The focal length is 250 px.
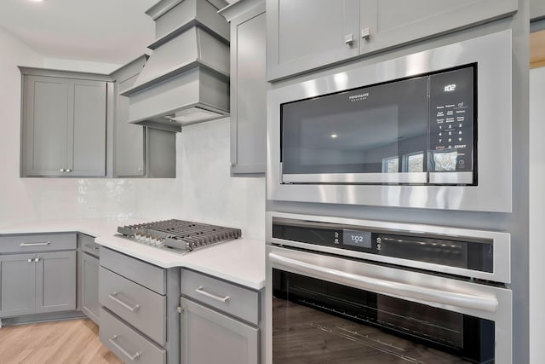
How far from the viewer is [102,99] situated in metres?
2.69

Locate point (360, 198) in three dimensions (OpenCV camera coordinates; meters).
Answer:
(0.28, 0.05, 0.81)

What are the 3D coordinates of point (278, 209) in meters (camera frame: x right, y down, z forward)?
(0.03, 0.11, 1.04)

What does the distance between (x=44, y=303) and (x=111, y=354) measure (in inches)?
38.4

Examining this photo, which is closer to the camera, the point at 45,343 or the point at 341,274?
the point at 341,274

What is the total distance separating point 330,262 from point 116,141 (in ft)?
8.64

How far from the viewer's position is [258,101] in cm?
151

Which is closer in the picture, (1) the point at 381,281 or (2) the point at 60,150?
(1) the point at 381,281

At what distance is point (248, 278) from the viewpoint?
1149 mm

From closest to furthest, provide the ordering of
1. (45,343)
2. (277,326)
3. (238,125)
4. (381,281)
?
(381,281) < (277,326) < (238,125) < (45,343)

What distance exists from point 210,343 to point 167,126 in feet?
6.09

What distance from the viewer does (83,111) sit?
2691 millimetres

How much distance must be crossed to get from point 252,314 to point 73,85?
300cm

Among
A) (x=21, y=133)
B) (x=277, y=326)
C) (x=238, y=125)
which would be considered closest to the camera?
(x=277, y=326)

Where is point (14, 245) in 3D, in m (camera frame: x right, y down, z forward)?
(-2.41, 0.59, 2.36)

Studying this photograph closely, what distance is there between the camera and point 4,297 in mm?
2355

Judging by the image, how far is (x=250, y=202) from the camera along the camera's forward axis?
2.04 metres

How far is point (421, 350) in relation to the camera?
716 mm

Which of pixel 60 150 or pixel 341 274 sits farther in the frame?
pixel 60 150

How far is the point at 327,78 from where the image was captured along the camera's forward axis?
882 mm

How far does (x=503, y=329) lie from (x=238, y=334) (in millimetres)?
983

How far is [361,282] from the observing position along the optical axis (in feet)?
2.58

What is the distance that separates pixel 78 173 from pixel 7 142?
676 mm
